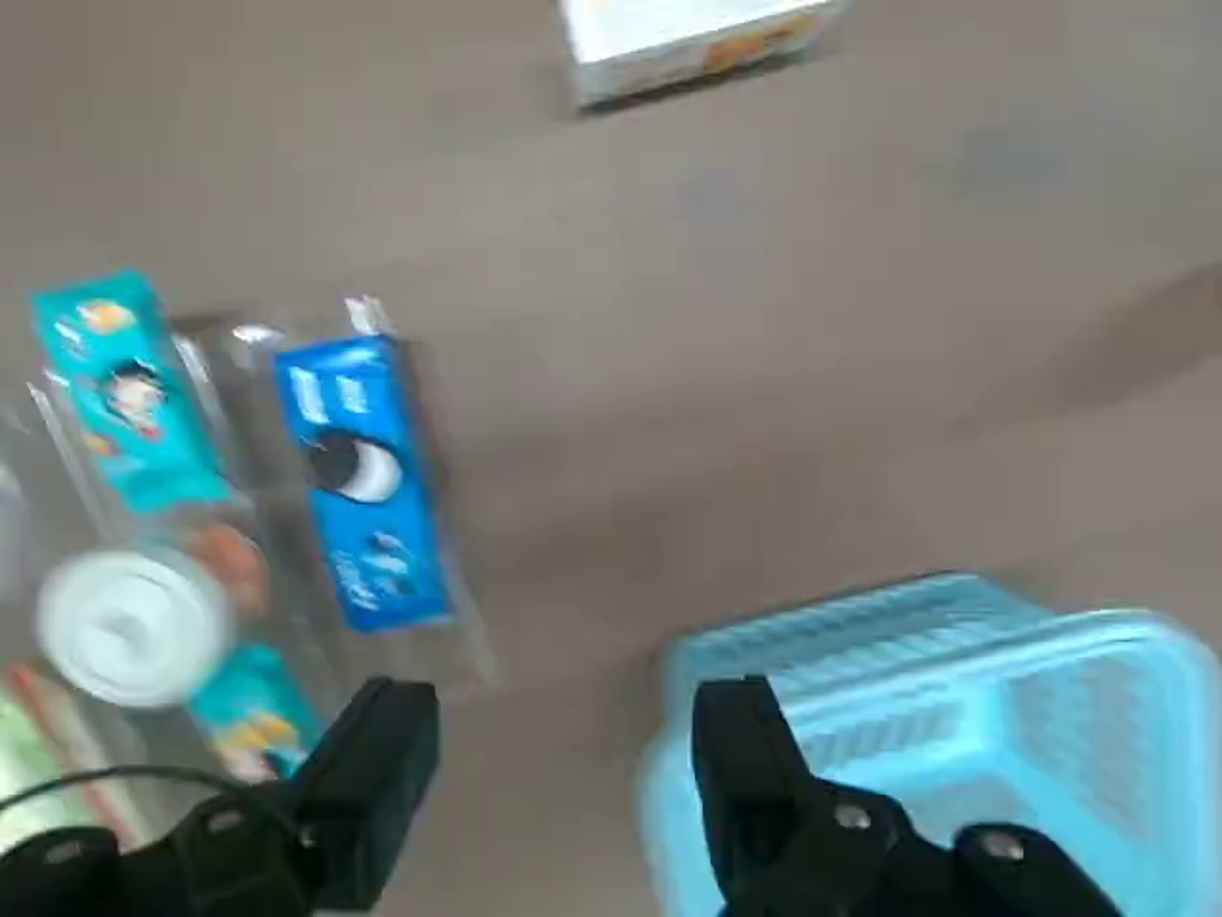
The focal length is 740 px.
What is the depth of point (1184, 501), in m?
0.58
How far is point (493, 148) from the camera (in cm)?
48.5
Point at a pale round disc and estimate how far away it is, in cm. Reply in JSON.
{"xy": [130, 625], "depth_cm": 35.0}
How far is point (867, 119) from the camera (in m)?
0.50
